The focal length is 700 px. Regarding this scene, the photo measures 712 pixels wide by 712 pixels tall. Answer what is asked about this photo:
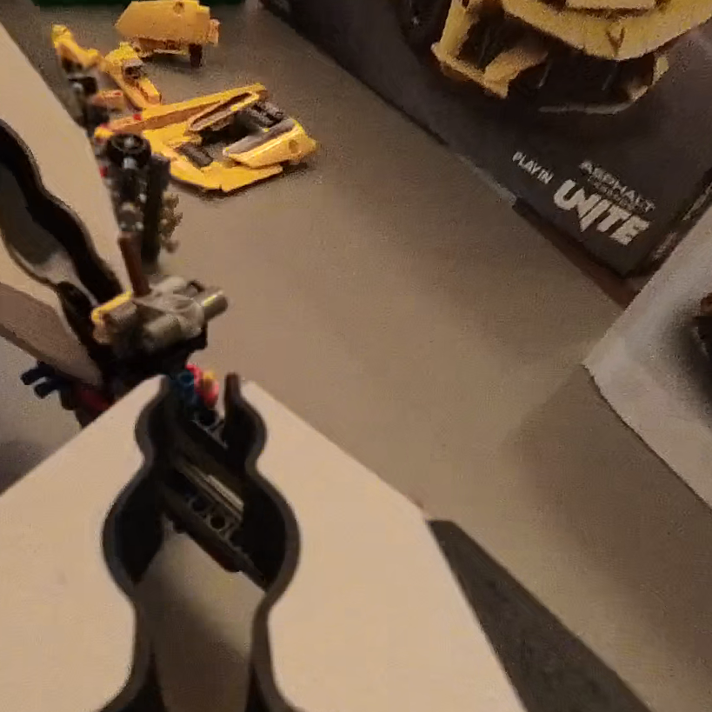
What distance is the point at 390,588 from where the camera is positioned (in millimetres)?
84

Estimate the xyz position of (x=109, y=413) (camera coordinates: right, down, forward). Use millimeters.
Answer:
(-42, 10, 112)

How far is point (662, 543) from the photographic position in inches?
12.42

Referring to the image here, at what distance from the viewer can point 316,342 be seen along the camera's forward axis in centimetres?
34.6

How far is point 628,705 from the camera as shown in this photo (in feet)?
0.240

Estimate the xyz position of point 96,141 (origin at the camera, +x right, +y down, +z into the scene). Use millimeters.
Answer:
(-155, -123, 408)

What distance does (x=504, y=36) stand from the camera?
475mm

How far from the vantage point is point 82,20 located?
527 mm

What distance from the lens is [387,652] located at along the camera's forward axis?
0.245ft

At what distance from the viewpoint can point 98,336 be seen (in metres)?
0.184

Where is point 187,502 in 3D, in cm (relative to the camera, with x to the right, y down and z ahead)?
(-4.2, 3.7, 16.5)

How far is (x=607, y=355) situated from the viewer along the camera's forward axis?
0.374 m
